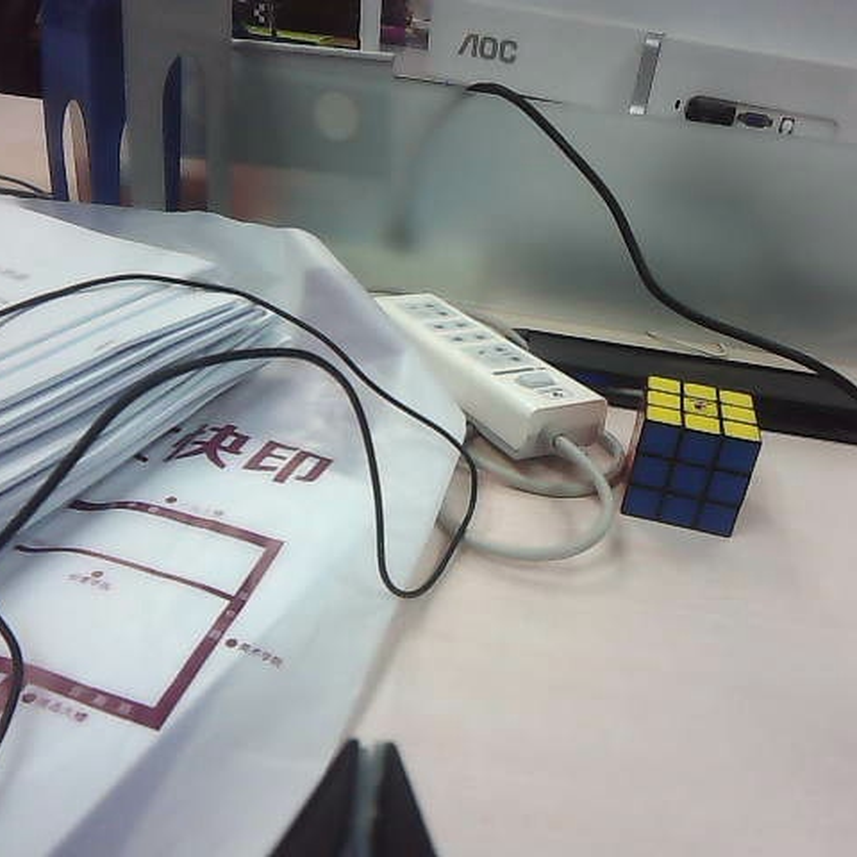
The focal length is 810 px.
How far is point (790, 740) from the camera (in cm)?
30.9
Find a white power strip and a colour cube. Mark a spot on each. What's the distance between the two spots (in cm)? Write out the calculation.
White power strip: at (524, 402), depth ≈ 43.5 cm
Colour cube: at (693, 454), depth ≈ 40.5 cm
Difference across the image ≈ 8.6 cm
Depth difference = 43.5 - 40.5 = 3.0 cm
Distance = sqrt(difference across the image^2 + depth difference^2) = sqrt(8.6^2 + 3.0^2) = 9.1 cm
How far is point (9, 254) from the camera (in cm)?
42.2
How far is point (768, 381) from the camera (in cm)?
58.2
